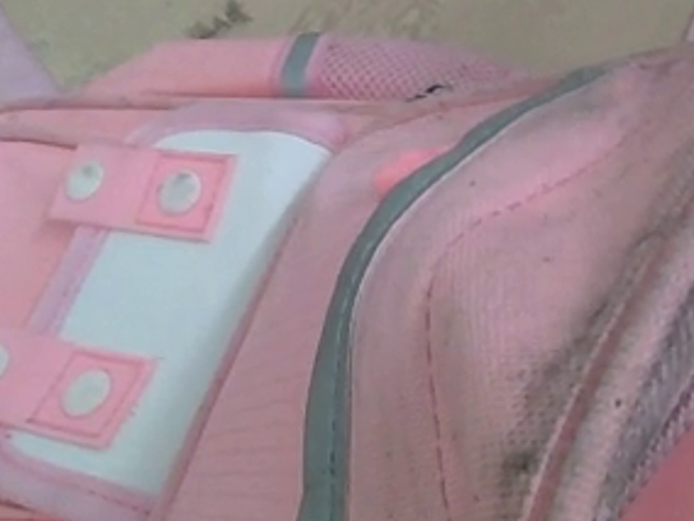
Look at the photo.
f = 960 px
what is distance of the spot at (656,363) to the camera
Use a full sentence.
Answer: The camera is separated from the spot at (656,363) by 3.2 inches.
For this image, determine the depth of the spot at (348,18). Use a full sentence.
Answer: The spot at (348,18) sits 17.6 inches from the camera.
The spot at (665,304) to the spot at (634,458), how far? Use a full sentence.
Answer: distance from the spot at (665,304) to the spot at (634,458) is roughly 0.6 inches
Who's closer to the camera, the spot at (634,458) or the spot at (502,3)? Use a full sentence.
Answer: Between the spot at (502,3) and the spot at (634,458), the nearer to the camera turns out to be the spot at (634,458).
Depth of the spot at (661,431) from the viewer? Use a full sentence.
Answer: From where the picture was taken, the spot at (661,431) is about 3.1 inches away.
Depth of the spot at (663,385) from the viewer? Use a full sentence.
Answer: Along the camera's viewing axis, the spot at (663,385) is 3.1 inches out.
